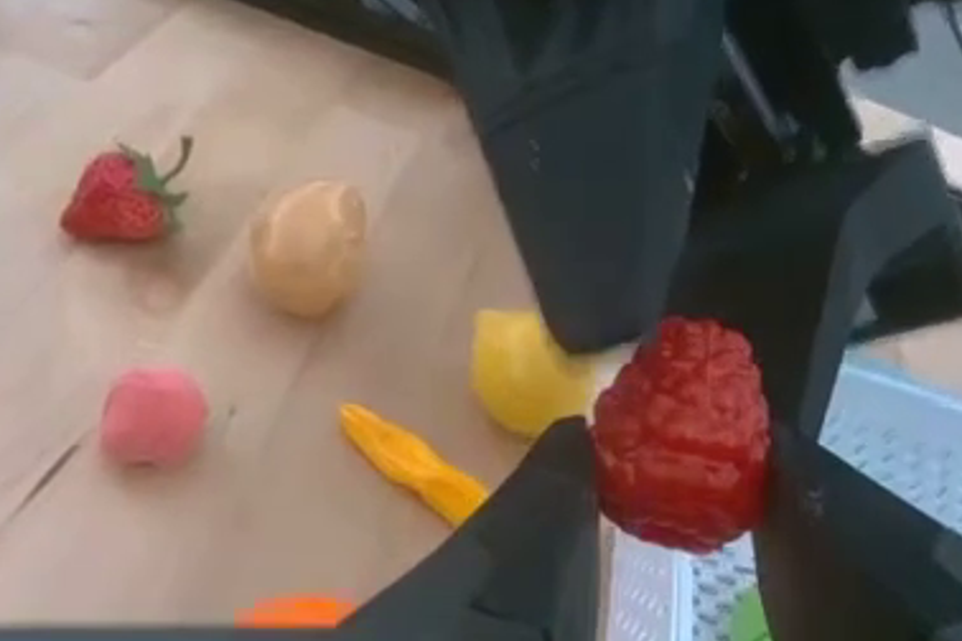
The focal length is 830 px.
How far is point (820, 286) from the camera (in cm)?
13.6
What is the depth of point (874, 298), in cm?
19.7
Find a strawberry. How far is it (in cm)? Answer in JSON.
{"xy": [125, 204], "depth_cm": 30.1}
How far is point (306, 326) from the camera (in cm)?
31.7
